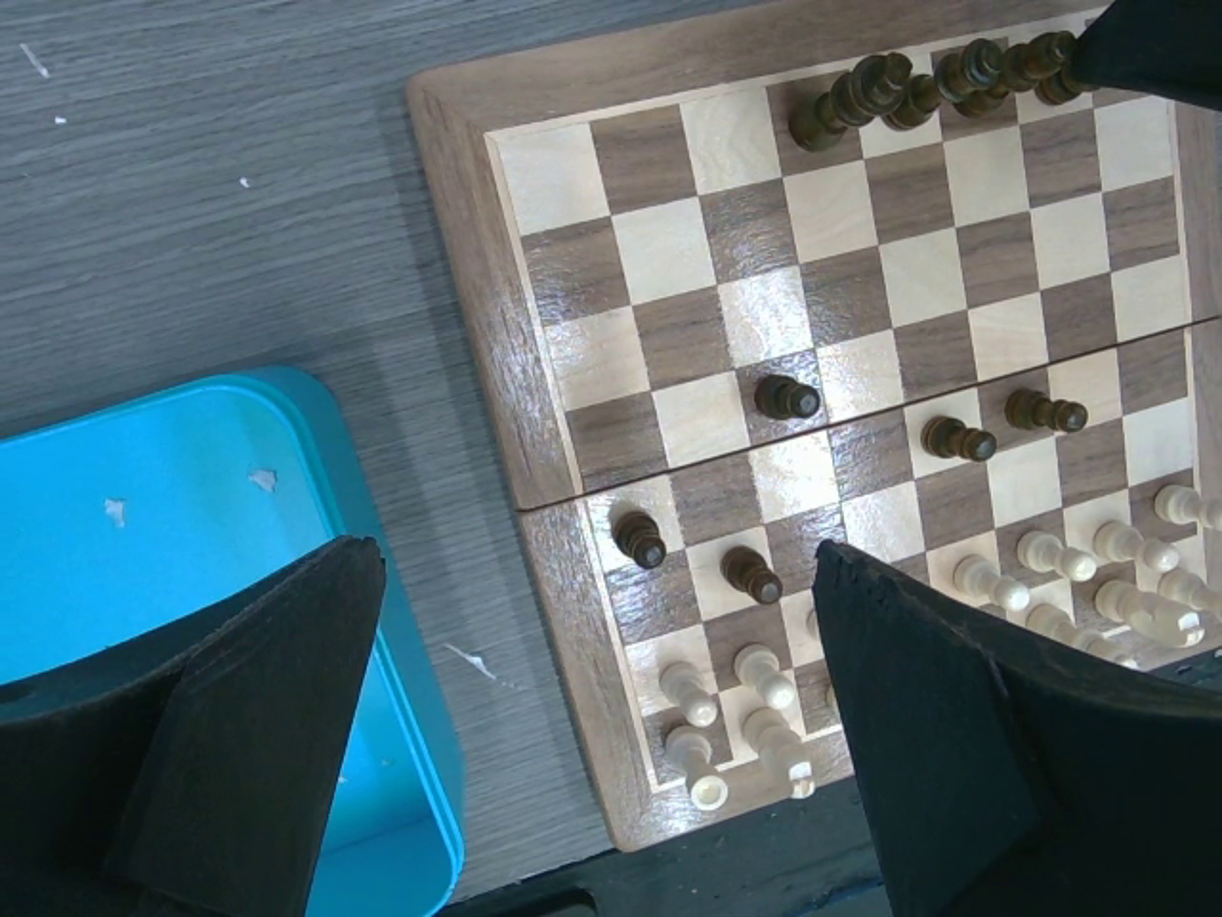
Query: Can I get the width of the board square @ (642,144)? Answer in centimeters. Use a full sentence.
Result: The physical width of the board square @ (642,144) comes out to 2.9 centimeters.
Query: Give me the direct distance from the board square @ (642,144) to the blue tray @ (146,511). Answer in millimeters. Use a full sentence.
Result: A string stretched from the board square @ (642,144) to the blue tray @ (146,511) would measure 209 millimeters.
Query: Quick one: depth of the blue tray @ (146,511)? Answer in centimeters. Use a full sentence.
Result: From the viewpoint of this photo, the blue tray @ (146,511) is 25.5 centimeters away.
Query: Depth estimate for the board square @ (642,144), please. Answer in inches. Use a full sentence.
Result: The estimated depth of the board square @ (642,144) from the camera is 9.5 inches.
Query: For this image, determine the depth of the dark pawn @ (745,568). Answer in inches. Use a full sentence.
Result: Along the camera's viewing axis, the dark pawn @ (745,568) is 10.6 inches out.
